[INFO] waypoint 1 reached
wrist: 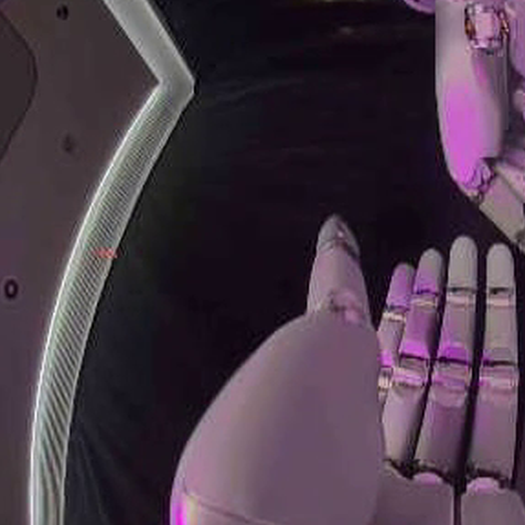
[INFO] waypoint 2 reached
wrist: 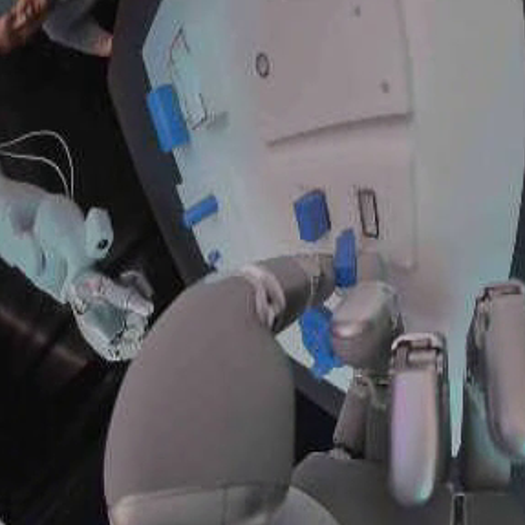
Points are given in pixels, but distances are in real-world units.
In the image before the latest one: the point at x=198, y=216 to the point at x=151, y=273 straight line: 26.3 cm
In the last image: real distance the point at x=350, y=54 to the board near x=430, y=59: 3.7 cm
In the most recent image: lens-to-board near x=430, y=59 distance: 7.7 cm
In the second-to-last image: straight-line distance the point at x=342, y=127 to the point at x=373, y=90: 20.8 cm
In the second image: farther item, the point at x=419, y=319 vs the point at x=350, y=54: the point at x=419, y=319
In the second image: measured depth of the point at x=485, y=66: 6.0 cm
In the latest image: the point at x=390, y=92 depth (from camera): 9.3 cm
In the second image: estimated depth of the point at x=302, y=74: 12.6 cm
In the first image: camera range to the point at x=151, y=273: 96.8 cm
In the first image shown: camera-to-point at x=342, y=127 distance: 80.4 cm
